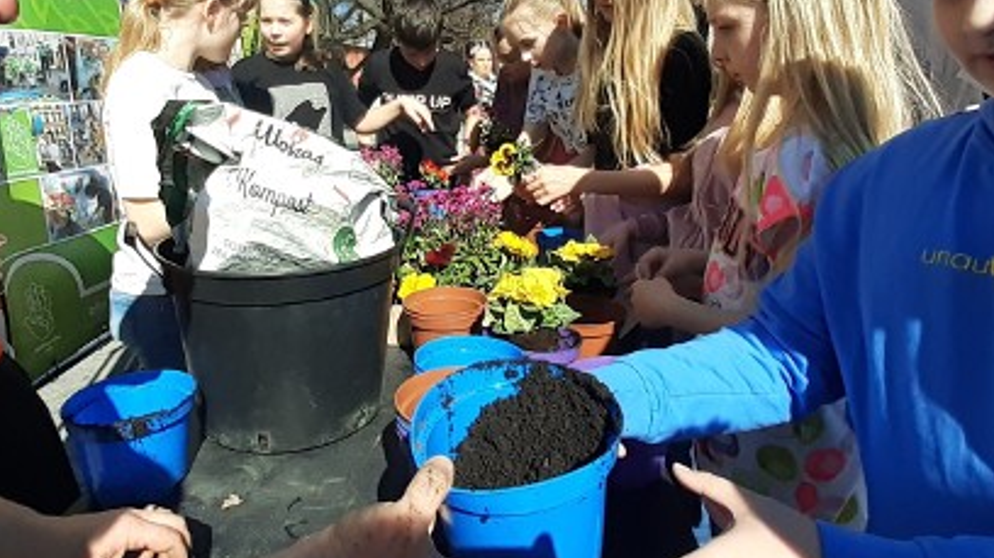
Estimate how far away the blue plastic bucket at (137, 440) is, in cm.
149.8
